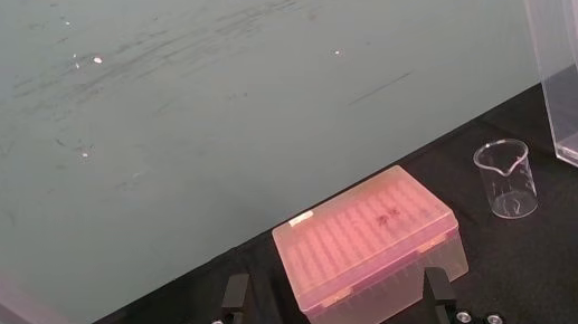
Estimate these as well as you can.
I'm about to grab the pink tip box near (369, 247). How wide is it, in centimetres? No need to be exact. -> 11 centimetres
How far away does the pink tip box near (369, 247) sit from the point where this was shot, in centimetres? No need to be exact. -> 29 centimetres
